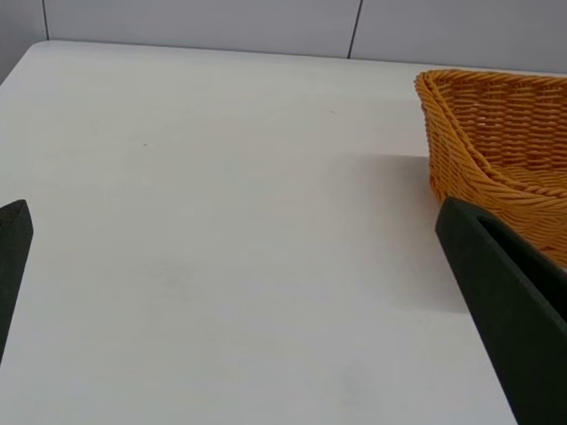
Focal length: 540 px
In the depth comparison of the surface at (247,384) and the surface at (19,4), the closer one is the surface at (247,384).
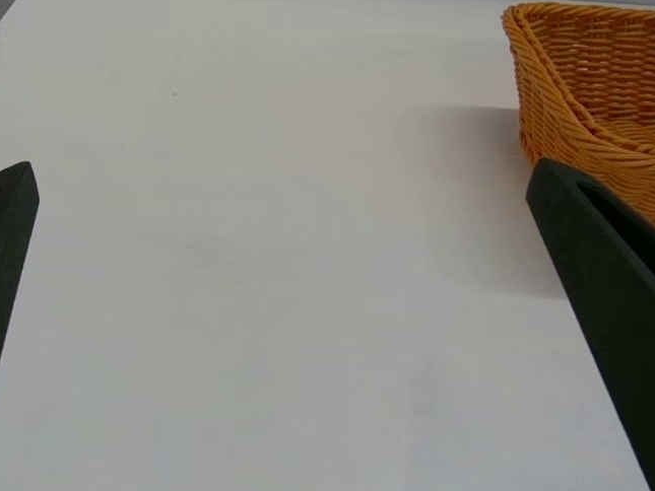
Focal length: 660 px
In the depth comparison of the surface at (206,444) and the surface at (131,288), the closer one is the surface at (206,444).
